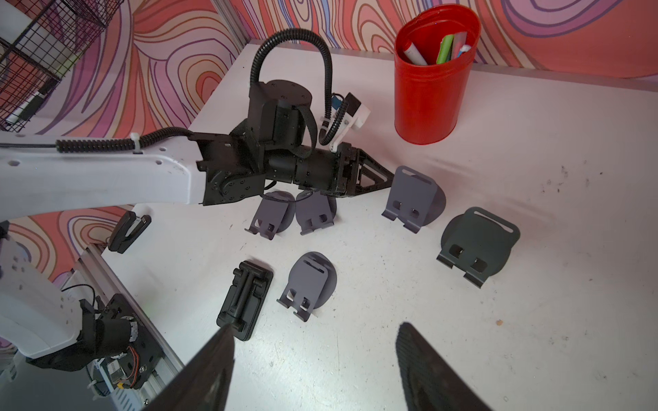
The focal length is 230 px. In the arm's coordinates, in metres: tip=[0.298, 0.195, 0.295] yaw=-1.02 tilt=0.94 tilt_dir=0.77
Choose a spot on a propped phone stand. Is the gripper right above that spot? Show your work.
Propped phone stand: at (414, 195)
Spot straight below the gripper: (374, 327)
Gap right in the image ≈ 0.076 m
Gap up in the image ≈ 0.161 m
Image right, in the arm's axes = (cos(yaw), sin(yaw)) = (cos(-1.02), sin(-1.02)) = (0.523, -0.852)
Image up, in the arm's axes = (-sin(yaw), cos(yaw)) = (0.852, 0.523)
Move = gap right × image right + gap up × image up = 0.076 × (0.523, -0.852) + 0.161 × (0.852, 0.523) = (0.177, 0.019) m
New position = tip + move = (0.298, 0.195) + (0.177, 0.019) = (0.475, 0.214) m
Distance to move = √(0.177² + 0.019²) = 0.178 m
Lined up (within 0.02 m)? 0.178 ≥ 0.02, so no
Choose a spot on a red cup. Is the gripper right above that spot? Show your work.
Red cup: at (433, 89)
Spot straight below the gripper: (374, 327)
Gap right in the image ≈ 0.116 m
Gap up in the image ≈ 0.279 m
Image right, in the arm's axes = (cos(yaw), sin(yaw)) = (cos(-1.02), sin(-1.02)) = (0.523, -0.852)
Image up, in the arm's axes = (-sin(yaw), cos(yaw)) = (0.852, 0.523)
Move = gap right × image right + gap up × image up = 0.116 × (0.523, -0.852) + 0.279 × (0.852, 0.523) = (0.298, 0.047) m
New position = tip + move = (0.298, 0.195) + (0.298, 0.047) = (0.596, 0.242) m
Distance to move = √(0.298² + 0.047²) = 0.302 m
Lined up (within 0.02 m)? 0.302 ≥ 0.02, so no
